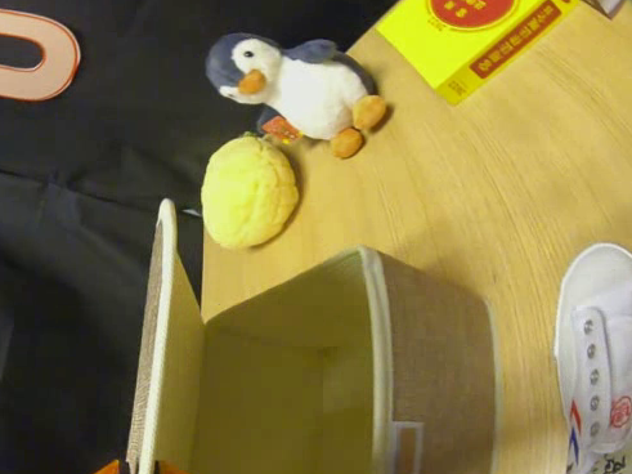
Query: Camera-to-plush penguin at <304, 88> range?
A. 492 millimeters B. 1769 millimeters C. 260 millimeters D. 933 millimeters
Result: A
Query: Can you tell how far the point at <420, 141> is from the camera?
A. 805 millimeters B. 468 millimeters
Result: B
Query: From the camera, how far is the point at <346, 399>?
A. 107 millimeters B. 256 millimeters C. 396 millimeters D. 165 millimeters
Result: C
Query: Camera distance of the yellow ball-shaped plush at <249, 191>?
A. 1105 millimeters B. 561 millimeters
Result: B
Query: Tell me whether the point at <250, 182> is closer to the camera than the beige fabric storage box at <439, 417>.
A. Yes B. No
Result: B
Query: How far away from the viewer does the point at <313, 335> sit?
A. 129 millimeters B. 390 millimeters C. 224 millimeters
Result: B
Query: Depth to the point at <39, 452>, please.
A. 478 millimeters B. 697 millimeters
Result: B
